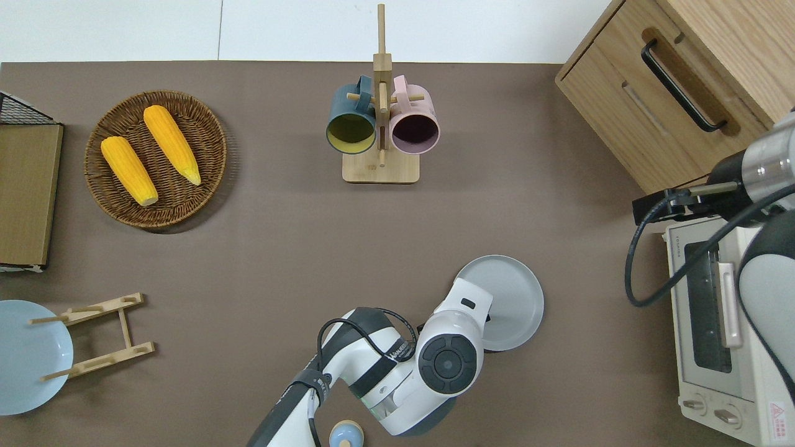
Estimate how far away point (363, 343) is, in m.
0.549
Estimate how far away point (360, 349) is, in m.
0.545
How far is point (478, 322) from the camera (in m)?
0.635
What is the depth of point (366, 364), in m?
0.545
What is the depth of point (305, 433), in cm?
44.3
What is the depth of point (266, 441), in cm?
42.5
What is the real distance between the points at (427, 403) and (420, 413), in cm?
2.3
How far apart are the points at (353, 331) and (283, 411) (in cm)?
13.2
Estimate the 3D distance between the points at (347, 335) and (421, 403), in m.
0.122
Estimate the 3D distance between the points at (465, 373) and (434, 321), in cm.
8.2
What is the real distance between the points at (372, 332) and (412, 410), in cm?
10.6
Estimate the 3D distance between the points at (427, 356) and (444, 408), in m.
0.090
